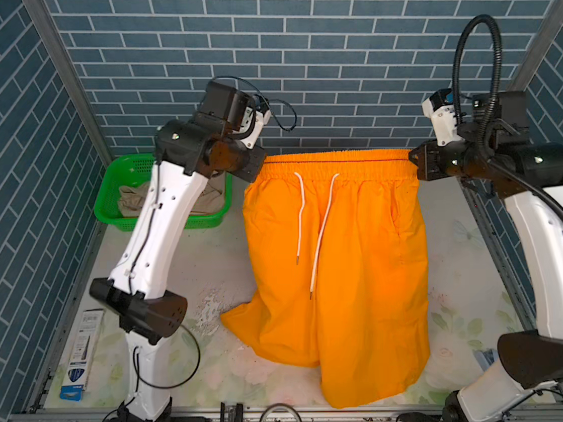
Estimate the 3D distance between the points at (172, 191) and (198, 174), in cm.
4.2
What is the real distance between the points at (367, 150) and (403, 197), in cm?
11.7
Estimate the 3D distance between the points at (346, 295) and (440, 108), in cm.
38.0
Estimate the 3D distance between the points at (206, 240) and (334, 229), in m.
0.47
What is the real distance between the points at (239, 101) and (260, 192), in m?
0.24
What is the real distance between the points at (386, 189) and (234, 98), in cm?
35.9
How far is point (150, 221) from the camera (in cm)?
48.7
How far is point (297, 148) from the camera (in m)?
1.20
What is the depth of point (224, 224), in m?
1.11
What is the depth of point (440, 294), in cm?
96.7
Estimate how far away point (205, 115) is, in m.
0.55
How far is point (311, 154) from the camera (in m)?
0.76
